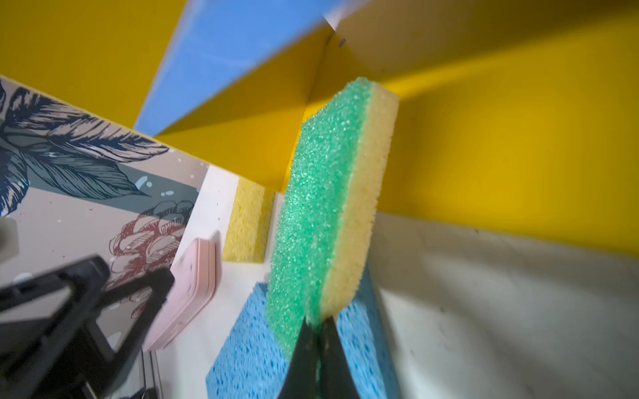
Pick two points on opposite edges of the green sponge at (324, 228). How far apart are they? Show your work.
Actual span ≈ 9.2 cm
Edge pixels: (305, 317), (356, 80)
Span in the image = √((356 − 305)² + (317 − 80)²) = 242 px
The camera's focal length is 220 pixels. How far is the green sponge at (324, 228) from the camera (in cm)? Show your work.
Depth = focal length × actual span ÷ span in the image = 220 × 9.2 ÷ 242 = 8.4 cm
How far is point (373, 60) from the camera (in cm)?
20.1
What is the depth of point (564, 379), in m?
0.087
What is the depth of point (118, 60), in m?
0.150
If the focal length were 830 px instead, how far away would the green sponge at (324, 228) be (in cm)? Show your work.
Depth = focal length × actual span ÷ span in the image = 830 × 9.2 ÷ 242 = 31.6 cm
